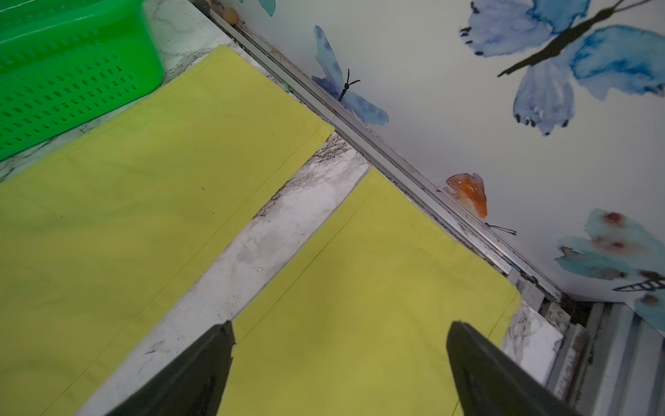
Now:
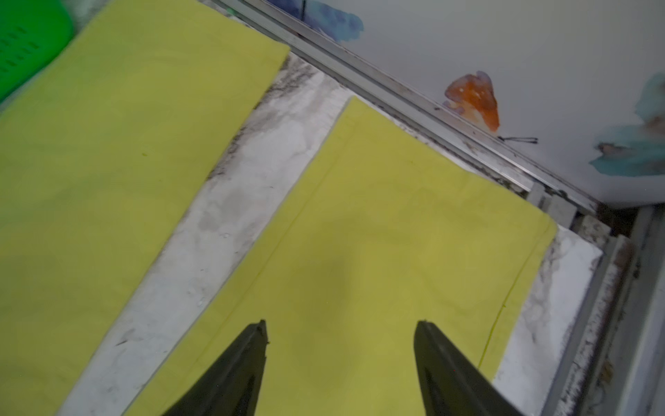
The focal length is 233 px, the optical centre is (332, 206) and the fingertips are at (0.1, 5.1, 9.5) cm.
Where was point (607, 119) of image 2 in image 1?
[566, 230]
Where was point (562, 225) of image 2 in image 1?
[533, 308]
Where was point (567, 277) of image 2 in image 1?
[535, 353]
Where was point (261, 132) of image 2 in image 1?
[300, 187]
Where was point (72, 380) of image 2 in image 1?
[99, 381]
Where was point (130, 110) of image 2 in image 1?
[198, 150]
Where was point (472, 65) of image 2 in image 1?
[472, 165]
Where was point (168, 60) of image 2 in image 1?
[236, 117]
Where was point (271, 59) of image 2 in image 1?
[318, 133]
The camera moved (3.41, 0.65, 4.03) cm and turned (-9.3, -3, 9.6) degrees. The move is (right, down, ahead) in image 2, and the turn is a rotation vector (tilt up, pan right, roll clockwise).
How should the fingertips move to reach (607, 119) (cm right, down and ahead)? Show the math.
In image 1: (566, 230)
Lens distortion: small, but non-square pixels can throw off triangulation
Estimated depth ≈ 17.2 cm
Right of the camera ≈ 20.4 cm
Down from the camera ≈ -6.0 cm
From the fingertips = (right, down, depth) - fingertips = (20.4, -6.0, 17.2) - (0.1, 5.1, 9.5) = (20.3, -11.1, 7.7) cm
Between the fingers? no
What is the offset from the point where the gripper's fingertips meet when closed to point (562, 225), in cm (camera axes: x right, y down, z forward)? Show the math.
In image 1: (533, 308)
Lens distortion: small
With the camera's turn undone = (533, 308) rotated by (9.3, 3, -9.6) degrees = (557, 234)
Parallax in y = 234 - 225 = 9 px, too small to triangulate
Estimated depth ≈ 19.9 cm
Right of the camera ≈ 19.8 cm
Down from the camera ≈ 1.5 cm
From the fingertips = (right, down, depth) - fingertips = (19.8, 1.5, 19.9) - (0.1, 5.1, 9.5) = (19.7, -3.6, 10.4) cm
Between the fingers? no
